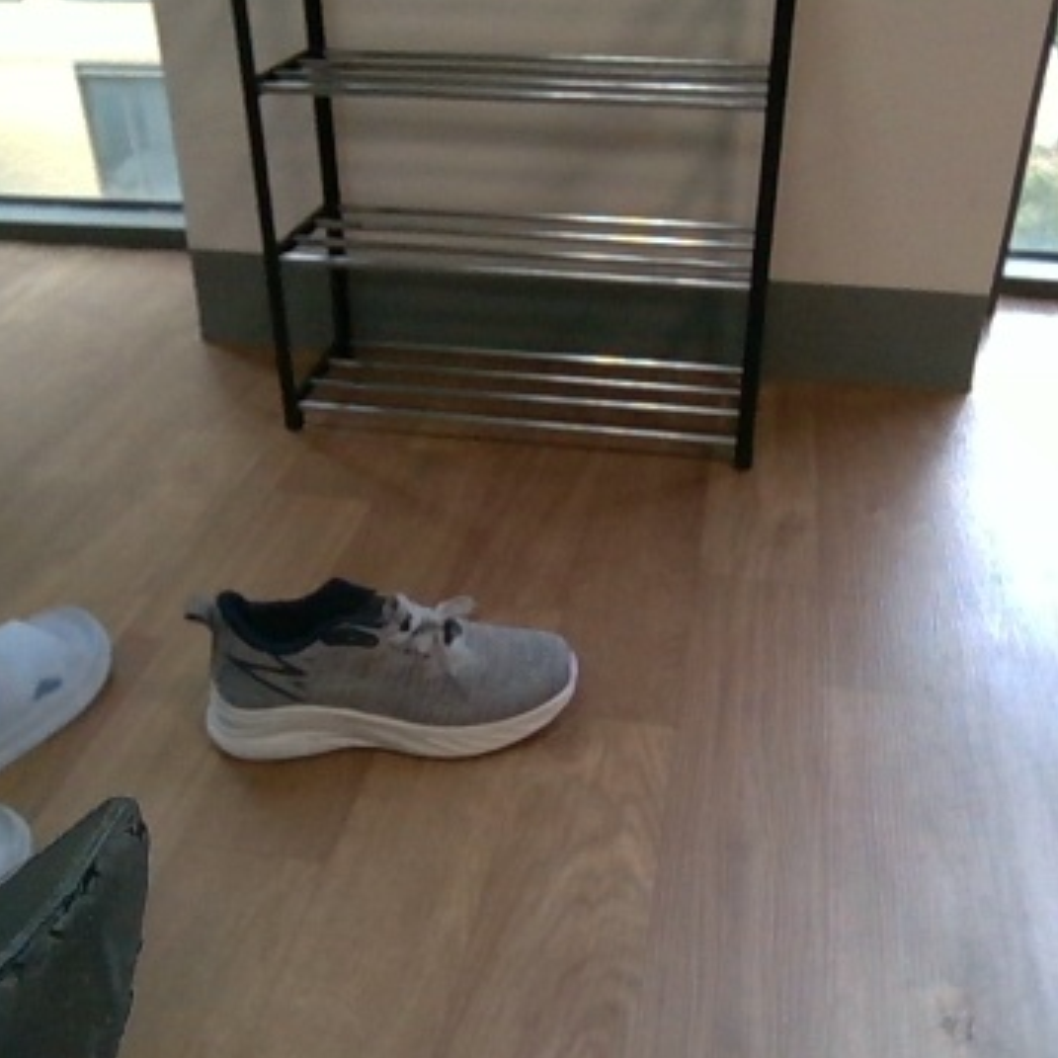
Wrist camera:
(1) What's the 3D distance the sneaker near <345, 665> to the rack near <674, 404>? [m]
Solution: ~0.647 m
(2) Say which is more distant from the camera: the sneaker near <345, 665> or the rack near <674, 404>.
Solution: the rack
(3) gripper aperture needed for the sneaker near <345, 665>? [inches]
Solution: ~4.1 in
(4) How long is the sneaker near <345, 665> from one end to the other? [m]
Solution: ~0.262 m
